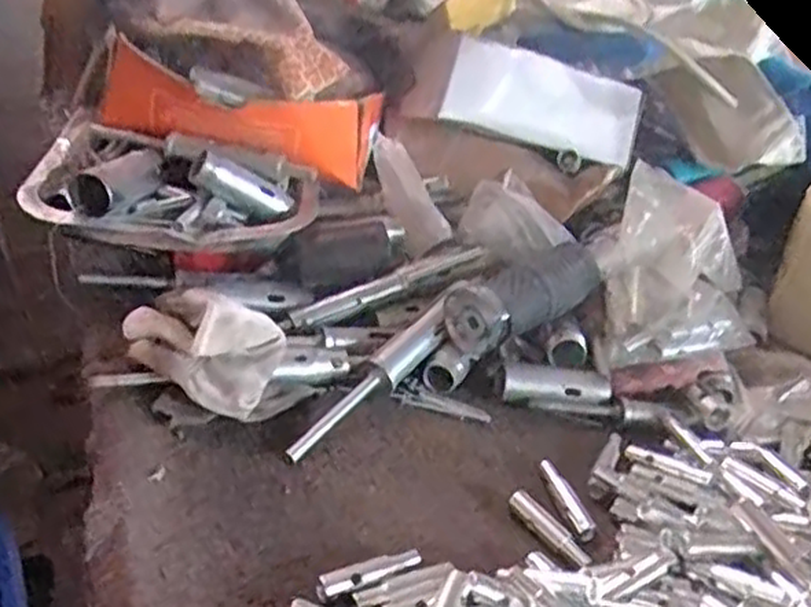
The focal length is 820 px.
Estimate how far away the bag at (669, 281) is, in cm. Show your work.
Opposite edges: (638, 158), (638, 365)
True size ≈ 13.7 cm
Size in pixels = 365 - 158 = 207 px
Depth = focal length * true size / size in pixels = 820 * 13.7 / 207 = 54.3 cm
